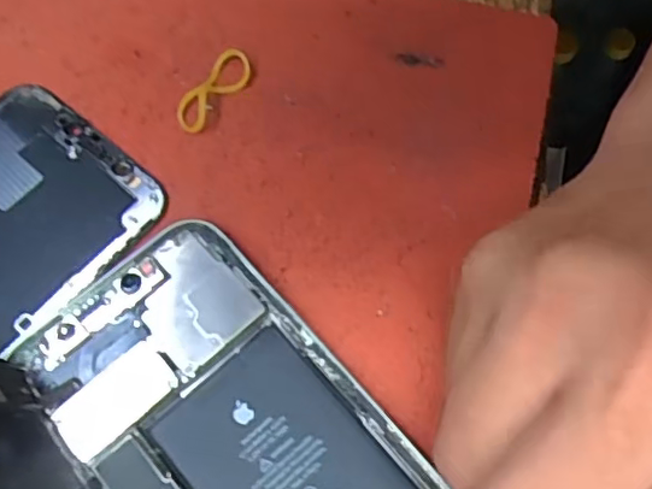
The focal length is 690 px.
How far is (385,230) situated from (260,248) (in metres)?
0.037

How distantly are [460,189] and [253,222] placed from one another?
64mm

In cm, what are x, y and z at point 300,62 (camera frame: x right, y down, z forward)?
(-0.8, -6.0, 22.7)

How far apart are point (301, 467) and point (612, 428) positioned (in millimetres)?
80

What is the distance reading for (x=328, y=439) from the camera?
0.176 m

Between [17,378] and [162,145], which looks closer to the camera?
[17,378]

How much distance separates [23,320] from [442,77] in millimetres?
149

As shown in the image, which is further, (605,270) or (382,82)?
(382,82)

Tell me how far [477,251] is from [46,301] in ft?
0.391

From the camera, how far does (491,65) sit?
0.752 feet

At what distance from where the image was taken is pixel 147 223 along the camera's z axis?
0.666 ft

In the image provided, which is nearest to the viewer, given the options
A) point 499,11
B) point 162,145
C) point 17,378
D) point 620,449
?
point 620,449

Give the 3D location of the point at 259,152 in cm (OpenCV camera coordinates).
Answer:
(-2.1, -2.9, 21.5)

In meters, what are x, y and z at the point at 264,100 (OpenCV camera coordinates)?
(-0.020, -0.046, 0.221)

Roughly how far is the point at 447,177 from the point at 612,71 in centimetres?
61.7

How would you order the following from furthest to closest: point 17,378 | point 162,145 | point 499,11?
point 499,11
point 162,145
point 17,378

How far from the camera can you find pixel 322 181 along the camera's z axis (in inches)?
8.34

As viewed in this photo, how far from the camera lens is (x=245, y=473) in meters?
0.173

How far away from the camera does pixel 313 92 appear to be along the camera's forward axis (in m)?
0.224

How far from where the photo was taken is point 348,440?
6.94 inches

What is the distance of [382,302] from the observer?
19.8 centimetres

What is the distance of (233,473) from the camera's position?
0.173 meters

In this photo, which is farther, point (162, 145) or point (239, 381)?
point (162, 145)
